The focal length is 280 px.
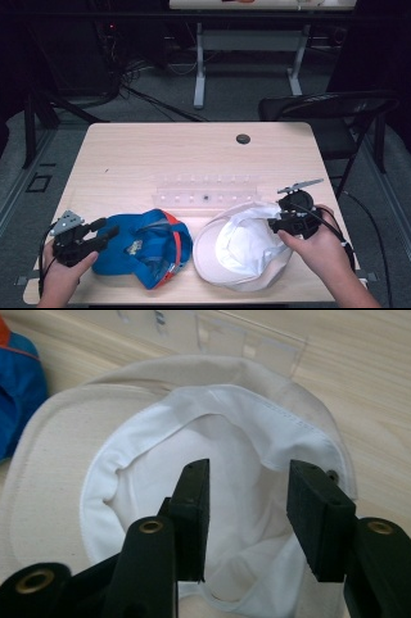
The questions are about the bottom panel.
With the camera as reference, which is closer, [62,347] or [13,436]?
[13,436]

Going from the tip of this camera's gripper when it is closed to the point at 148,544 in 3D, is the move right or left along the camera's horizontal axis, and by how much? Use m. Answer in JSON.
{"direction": "left", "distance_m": 0.030}

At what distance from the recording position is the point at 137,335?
27.5 cm

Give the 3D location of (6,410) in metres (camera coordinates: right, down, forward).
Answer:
(-0.174, -0.047, 0.257)

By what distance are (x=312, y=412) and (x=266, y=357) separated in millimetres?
136

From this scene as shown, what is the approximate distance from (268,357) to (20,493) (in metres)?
0.241

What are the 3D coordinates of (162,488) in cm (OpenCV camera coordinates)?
(-3.6, 2.1, 23.9)

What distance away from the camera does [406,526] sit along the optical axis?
0.208 meters

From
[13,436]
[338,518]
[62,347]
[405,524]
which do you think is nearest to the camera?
[338,518]

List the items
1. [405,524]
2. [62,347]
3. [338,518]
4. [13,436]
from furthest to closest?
[62,347], [13,436], [405,524], [338,518]

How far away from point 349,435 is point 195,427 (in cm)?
13.3

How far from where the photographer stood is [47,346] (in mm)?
286

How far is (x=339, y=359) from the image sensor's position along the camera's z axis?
0.246 m

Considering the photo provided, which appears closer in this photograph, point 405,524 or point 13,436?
point 405,524

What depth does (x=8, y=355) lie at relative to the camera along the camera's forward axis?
0.229m

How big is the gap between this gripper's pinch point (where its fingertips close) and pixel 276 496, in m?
0.121

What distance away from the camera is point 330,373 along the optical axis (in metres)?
0.243

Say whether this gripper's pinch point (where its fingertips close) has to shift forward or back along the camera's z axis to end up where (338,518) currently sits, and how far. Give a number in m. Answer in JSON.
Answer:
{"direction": "back", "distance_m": 0.042}

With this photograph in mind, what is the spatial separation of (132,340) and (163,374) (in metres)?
0.091

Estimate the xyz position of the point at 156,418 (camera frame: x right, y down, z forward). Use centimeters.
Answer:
(-4.2, -3.9, 24.2)

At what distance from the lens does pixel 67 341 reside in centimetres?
28.5

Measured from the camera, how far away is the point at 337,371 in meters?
0.243

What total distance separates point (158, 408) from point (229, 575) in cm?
14.6

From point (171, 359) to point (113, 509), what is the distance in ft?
0.427

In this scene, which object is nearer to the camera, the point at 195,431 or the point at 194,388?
the point at 194,388

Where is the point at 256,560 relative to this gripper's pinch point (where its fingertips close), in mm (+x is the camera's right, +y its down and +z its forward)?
(23, 69, 105)

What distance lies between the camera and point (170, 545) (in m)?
0.064
